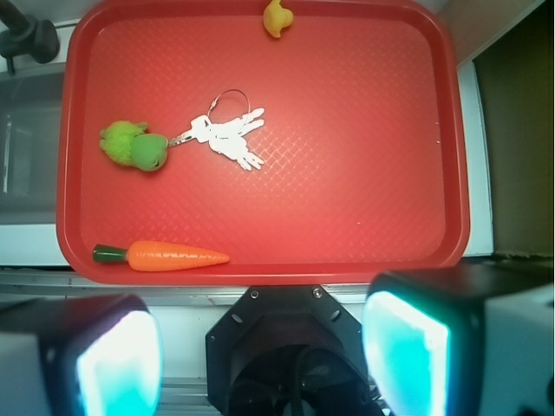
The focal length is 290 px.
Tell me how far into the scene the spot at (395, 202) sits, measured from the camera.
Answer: Roughly 28.9 cm.
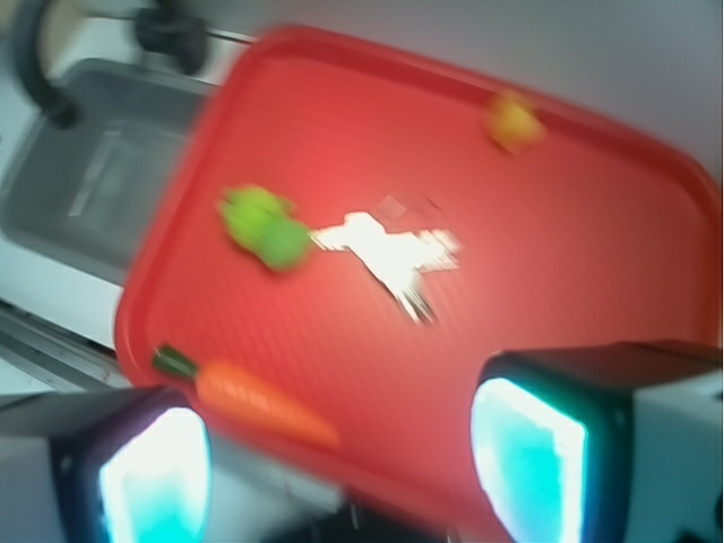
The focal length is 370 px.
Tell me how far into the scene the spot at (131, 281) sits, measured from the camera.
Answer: Roughly 24.8 cm.
